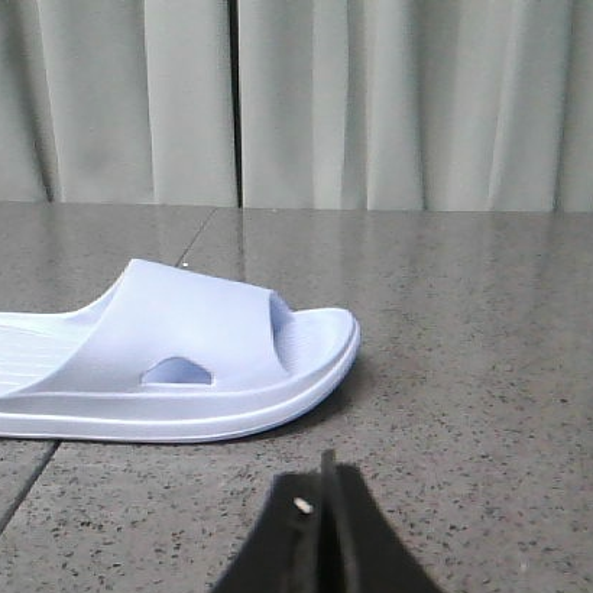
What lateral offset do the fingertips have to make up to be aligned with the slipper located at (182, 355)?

5.8 centimetres to the left

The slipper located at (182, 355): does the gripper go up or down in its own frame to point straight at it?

down

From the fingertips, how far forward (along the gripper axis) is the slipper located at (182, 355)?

19.3 centimetres

